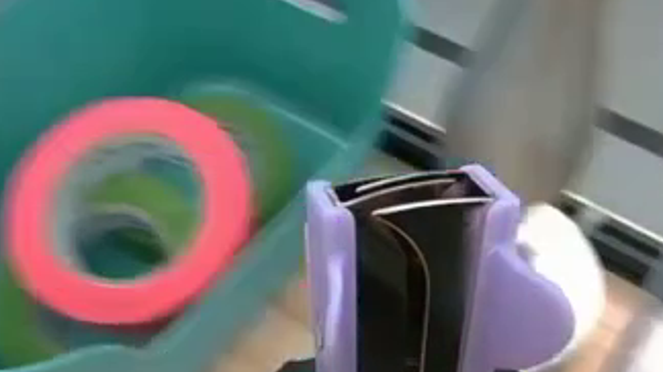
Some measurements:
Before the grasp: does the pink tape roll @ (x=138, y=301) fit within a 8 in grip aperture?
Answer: yep
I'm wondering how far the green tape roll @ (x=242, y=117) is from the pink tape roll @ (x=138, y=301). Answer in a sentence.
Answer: The distance from the pink tape roll @ (x=138, y=301) to the green tape roll @ (x=242, y=117) is 6.5 in.
